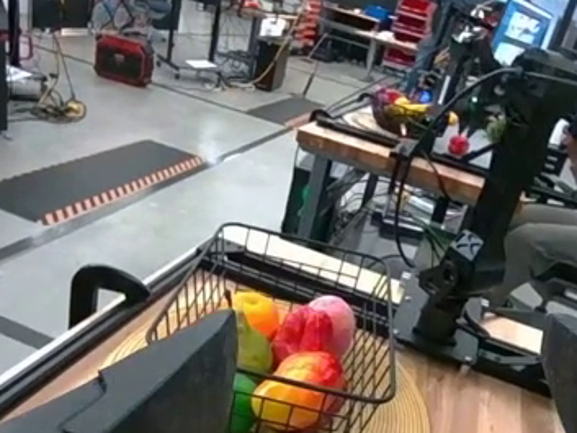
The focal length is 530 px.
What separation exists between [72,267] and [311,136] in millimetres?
1184

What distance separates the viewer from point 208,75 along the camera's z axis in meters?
5.696

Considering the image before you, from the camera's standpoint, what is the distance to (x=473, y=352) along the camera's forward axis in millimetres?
699

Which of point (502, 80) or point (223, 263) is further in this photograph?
point (223, 263)

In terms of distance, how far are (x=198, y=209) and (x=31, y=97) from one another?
5.731ft

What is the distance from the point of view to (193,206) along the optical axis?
10.019 ft

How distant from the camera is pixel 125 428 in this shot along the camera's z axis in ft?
0.209

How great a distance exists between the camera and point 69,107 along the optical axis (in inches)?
155.66

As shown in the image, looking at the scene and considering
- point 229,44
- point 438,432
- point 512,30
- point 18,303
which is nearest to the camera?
point 438,432

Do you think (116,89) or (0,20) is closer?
(0,20)

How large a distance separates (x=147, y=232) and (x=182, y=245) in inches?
7.58

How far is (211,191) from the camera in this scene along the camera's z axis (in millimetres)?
3293

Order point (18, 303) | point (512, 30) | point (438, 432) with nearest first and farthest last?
1. point (438, 432)
2. point (18, 303)
3. point (512, 30)

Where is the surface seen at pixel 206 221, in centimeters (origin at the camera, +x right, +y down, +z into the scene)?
(-42.9, 3.1, 293.2)

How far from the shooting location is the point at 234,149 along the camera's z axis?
4079 mm

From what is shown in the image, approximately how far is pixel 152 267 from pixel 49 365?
6.140ft

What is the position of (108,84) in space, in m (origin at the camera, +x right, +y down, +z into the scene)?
(-1.562, -1.158, 4.951)

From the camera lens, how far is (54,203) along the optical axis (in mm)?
2783

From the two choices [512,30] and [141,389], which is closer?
[141,389]

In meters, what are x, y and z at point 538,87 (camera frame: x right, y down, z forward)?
(0.276, -0.143, 0.561)

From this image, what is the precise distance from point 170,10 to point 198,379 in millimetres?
5884

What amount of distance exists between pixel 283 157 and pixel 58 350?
3631 millimetres

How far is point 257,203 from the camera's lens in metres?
3.267
